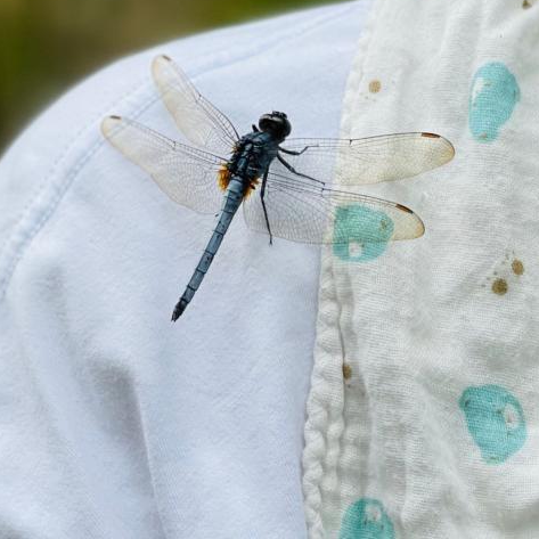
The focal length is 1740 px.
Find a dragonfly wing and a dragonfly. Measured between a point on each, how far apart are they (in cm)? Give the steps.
Dragonfly wing: pixel (327, 213), depth ≈ 33.7 cm
Dragonfly: pixel (271, 174), depth ≈ 36.3 cm
Offset in the image plane ≈ 1.3 cm
Depth offset = 36.3 − 33.7 = 2.6 cm
Straight-line distance = √(offset in the image plane² + depth offset²) = √(1.3² + 2.6²) = 2.9 cm
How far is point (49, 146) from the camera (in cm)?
35.3
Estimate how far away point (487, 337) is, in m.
0.326
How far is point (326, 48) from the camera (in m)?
0.357
